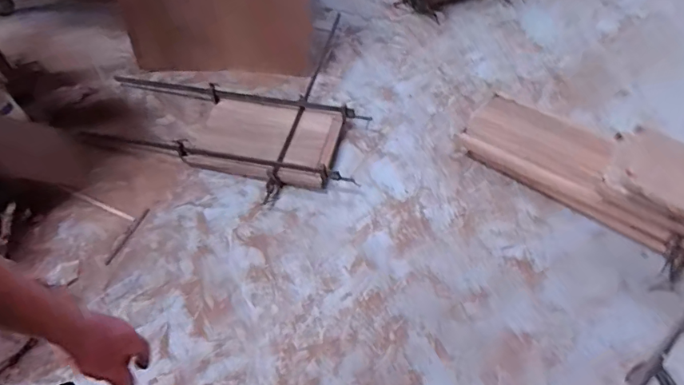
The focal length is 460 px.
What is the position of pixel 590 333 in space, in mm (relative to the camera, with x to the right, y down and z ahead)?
(690, 392, 1279)

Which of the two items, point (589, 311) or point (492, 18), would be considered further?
point (492, 18)

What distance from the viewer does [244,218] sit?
1512 mm

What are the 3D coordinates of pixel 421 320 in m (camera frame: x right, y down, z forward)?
(0.226, 0.364, 1.306)

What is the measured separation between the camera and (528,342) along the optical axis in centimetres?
127.7

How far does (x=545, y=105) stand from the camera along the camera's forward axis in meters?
1.846

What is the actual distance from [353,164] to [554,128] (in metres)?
0.705

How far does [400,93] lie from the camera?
1.927 metres

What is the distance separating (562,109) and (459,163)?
0.546 meters

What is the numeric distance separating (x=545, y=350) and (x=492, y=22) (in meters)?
1.405

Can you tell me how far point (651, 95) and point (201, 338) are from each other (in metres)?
1.839

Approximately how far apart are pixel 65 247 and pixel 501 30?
187.0 centimetres

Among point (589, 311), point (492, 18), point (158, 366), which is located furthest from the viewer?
point (492, 18)

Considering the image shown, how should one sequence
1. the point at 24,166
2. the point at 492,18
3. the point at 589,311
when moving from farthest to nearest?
the point at 492,18 > the point at 24,166 > the point at 589,311

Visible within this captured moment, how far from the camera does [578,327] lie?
1.302m

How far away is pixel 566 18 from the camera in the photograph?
207.6 centimetres

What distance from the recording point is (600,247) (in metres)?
1.461

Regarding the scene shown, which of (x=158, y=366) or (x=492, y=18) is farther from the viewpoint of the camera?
(x=492, y=18)

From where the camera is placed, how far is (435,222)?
1507 mm

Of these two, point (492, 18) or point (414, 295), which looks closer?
point (414, 295)

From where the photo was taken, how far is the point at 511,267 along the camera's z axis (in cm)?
141.1

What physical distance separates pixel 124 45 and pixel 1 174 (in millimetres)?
757

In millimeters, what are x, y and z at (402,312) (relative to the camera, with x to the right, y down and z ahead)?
(173, 345, 1319)
